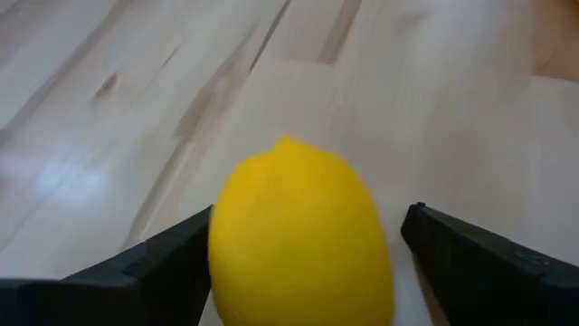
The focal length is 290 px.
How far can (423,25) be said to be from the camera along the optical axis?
0.155 meters

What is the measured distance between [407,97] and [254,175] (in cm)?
9.0

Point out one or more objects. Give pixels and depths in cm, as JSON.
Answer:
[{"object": "lemon", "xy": [298, 236], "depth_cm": 7.0}]

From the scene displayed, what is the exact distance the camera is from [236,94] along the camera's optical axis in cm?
15.2

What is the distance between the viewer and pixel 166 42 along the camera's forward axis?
0.596 ft

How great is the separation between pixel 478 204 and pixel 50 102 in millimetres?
228

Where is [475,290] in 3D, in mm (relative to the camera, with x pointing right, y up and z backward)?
(46, -31, -73)

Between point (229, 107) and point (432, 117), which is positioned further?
point (229, 107)

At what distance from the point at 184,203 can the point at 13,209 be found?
88 millimetres

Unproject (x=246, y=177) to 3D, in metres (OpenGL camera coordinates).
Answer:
(-0.013, -0.003, -0.083)

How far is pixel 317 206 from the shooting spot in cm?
7.4

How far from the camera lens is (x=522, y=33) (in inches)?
5.64

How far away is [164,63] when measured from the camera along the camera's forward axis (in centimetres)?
17.3

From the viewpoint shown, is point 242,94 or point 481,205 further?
point 242,94

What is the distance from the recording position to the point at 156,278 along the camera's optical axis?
0.205ft

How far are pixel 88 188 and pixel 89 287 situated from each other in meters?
0.116

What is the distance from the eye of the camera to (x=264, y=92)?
0.150m
